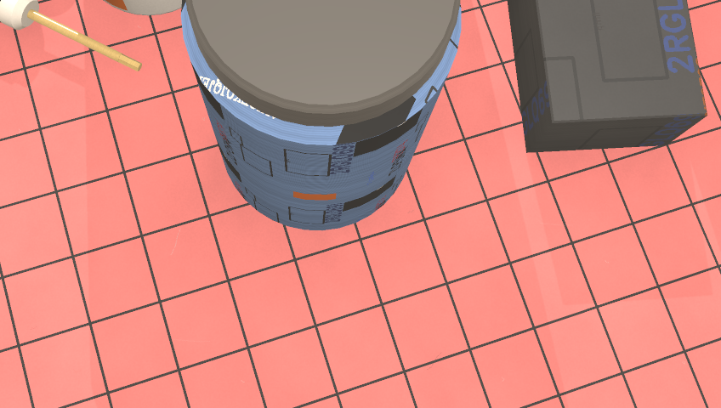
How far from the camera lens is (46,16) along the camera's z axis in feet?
1.265

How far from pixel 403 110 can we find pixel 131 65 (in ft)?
0.581

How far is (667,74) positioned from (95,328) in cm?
27.2

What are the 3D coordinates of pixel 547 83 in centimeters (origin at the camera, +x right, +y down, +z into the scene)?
(8.0, -5.2, 36.0)

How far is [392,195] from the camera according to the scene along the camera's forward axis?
1.252 feet

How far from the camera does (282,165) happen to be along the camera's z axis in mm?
281

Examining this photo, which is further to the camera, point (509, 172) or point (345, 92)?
point (509, 172)

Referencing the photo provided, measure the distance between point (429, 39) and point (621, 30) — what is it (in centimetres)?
15.9

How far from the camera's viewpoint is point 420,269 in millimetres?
381

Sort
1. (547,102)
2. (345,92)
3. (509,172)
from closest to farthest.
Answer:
(345,92), (547,102), (509,172)

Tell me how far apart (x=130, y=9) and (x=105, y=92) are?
41mm

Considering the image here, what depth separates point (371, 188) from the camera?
1.063 feet

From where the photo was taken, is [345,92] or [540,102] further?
[540,102]

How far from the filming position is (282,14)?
0.791 feet

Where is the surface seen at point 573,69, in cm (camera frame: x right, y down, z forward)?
(9.2, -5.8, 36.1)

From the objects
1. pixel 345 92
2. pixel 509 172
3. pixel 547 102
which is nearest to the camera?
pixel 345 92

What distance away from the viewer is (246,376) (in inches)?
14.37

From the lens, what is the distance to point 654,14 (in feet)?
1.214

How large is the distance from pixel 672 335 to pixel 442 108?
148 mm

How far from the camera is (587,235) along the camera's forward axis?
0.390 metres

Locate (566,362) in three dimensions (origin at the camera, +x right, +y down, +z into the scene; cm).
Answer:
(9.2, 7.1, 37.6)

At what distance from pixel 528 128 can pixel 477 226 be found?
0.052m

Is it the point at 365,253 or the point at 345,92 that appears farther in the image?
the point at 365,253
